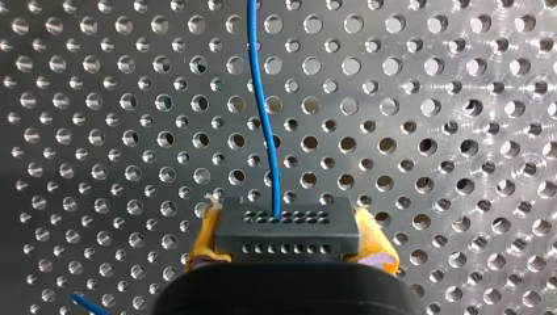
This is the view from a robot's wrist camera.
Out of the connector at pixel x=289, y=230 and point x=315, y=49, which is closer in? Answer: The connector at pixel x=289, y=230.
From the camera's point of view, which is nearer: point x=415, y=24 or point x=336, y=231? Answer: Point x=336, y=231.
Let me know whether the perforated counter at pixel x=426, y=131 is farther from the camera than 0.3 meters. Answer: Nope.
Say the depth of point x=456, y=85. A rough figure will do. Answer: 0.20 meters.
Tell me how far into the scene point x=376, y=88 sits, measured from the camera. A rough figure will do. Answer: 0.20 meters.
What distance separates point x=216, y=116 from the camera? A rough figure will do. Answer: 0.21 meters.
